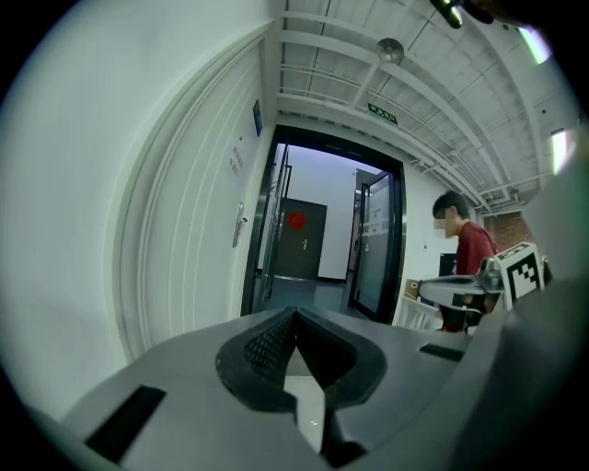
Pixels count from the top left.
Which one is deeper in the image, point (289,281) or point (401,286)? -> point (289,281)
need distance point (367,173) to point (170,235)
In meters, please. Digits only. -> 5.85
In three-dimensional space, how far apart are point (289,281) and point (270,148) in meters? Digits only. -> 3.00
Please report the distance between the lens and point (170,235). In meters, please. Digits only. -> 0.33
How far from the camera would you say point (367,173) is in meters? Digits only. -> 4.62
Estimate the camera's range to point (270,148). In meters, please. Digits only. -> 1.48
